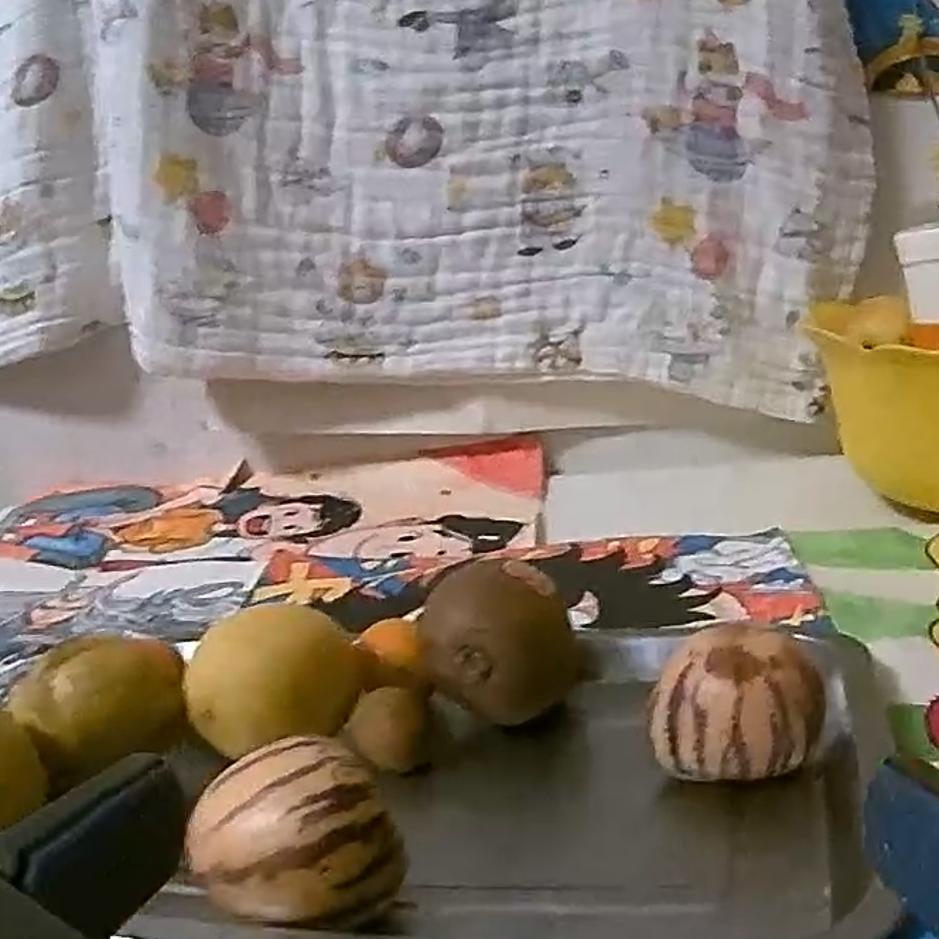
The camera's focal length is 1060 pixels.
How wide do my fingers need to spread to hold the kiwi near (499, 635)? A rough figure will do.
5 cm
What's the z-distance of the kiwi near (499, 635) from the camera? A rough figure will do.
35 cm
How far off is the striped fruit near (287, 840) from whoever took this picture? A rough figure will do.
23 cm
